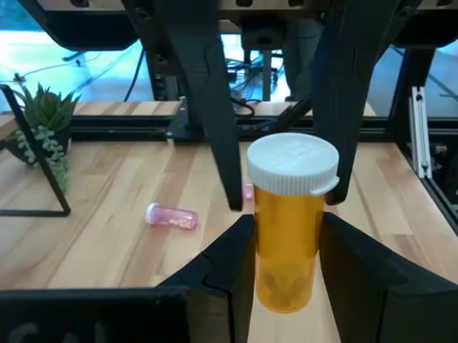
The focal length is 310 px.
### If you slide a card upward over the picture from the bottom, which of the pink bottle seen at (161,215) or the cap seen at (293,158) disappears sooner?
The pink bottle.

### Suppose we store range-from-camera for the cap seen at (293,158) and the pink bottle seen at (161,215). Which gets the maximum of the two ranges, the pink bottle seen at (161,215) or the cap seen at (293,158)?
The pink bottle.

### To avoid crossing, the arm entering from the image's left edge should take which object, the pink bottle seen at (161,215) or the cap seen at (293,158)?
The pink bottle.

### Does the cap seen at (293,158) fall short of being as far from the camera as the pink bottle seen at (161,215)?
Yes.

